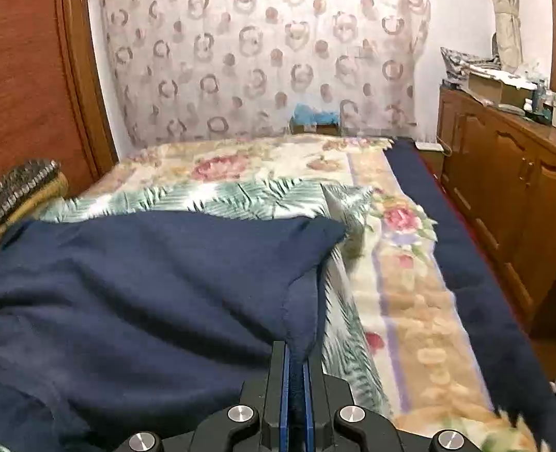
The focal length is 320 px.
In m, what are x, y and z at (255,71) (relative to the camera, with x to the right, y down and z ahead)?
(-0.162, -1.062, 2.004)

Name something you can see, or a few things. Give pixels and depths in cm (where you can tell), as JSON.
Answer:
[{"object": "cluttered wooden cabinet", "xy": [529, 187], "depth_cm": 99.6}, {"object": "floral blanket", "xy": [405, 290], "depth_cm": 59.6}, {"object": "wooden wardrobe", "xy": [2, 73]}]

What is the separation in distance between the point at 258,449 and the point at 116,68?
2.636 m

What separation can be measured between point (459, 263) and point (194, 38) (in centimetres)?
212.7

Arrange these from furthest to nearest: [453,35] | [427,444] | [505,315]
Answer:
[453,35] > [505,315] > [427,444]

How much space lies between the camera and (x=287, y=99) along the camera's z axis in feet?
6.849

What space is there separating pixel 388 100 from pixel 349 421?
2.222 m

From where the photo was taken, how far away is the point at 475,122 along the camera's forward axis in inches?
57.04

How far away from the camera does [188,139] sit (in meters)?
2.291

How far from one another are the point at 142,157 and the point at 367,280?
1.319m

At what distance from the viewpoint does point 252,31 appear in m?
1.861

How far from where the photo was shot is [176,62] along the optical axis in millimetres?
1989

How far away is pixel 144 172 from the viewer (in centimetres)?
134.7

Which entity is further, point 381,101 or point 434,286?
point 381,101

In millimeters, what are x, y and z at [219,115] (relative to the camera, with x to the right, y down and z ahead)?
(-418, -800, 2179)

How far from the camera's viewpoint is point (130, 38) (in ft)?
6.169

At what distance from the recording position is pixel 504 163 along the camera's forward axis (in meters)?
1.194
